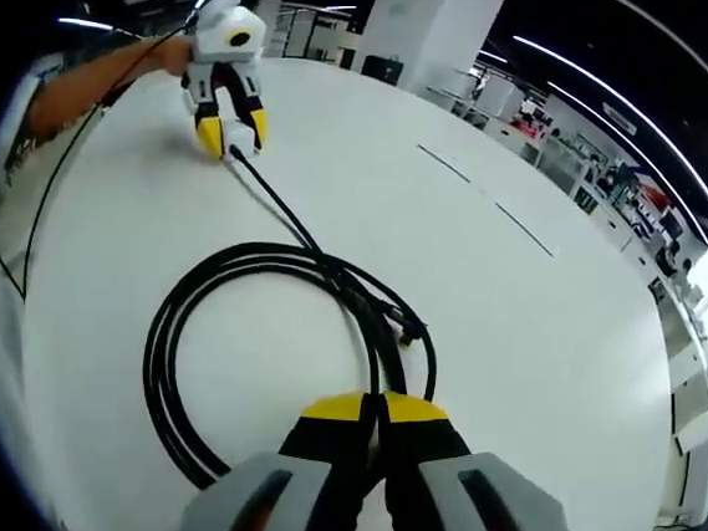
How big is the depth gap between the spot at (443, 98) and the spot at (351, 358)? The gap is 2.333m.
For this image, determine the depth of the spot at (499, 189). I'd estimate 0.407m.
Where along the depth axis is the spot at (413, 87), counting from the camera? It's about 2.421m away.
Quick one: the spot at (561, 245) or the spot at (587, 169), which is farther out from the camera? It would be the spot at (587, 169).
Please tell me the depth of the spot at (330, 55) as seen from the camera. Its depth is about 5.213m.
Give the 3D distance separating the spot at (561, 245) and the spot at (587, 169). About 1.562m.
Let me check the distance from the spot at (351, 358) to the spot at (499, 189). I'd say 0.418m.
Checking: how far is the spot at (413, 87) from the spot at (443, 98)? About 0.374m.
